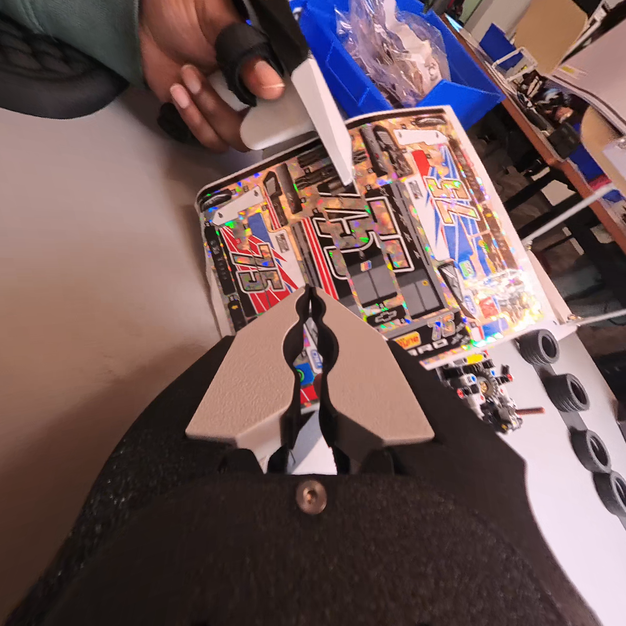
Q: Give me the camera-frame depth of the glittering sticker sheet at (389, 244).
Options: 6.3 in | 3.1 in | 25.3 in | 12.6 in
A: 6.3 in
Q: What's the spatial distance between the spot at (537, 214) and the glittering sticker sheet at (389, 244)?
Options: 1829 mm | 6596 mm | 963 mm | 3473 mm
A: 3473 mm
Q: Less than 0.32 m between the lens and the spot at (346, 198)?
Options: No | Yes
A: Yes
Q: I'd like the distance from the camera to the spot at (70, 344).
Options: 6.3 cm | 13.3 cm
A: 13.3 cm
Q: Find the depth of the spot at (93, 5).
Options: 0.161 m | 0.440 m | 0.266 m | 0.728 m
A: 0.161 m
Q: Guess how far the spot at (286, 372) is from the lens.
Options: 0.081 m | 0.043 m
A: 0.081 m
